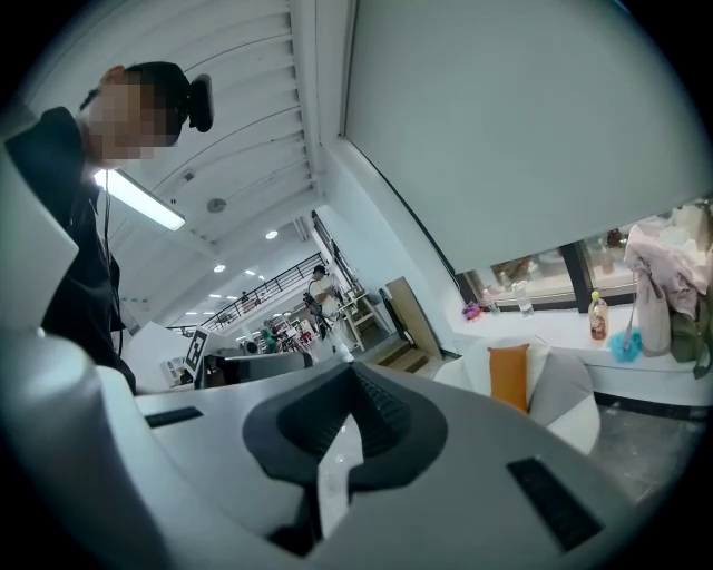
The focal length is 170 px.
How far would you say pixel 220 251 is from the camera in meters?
2.19

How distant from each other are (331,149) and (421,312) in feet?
6.44

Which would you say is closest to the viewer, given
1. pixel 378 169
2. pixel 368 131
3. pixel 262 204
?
pixel 368 131

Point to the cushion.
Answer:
[509, 376]

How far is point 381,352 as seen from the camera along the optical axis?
90.04 inches

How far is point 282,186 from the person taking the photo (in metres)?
2.09

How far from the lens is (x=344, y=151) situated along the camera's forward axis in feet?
4.88

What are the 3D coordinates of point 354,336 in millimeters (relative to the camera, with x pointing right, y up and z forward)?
(-21, -884, 2630)

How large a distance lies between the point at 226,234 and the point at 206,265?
601 millimetres

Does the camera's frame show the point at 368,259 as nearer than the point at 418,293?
No

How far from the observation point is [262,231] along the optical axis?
2.34 meters

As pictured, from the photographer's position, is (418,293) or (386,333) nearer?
(418,293)

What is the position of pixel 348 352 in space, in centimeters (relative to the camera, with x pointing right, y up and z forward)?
(-14.1, -124.5, 283.6)

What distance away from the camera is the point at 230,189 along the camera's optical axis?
1.54m

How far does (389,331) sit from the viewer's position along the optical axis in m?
2.55

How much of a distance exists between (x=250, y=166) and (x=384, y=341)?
292.8cm

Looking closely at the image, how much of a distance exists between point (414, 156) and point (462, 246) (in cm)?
72.2

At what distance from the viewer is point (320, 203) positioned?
252.7 cm
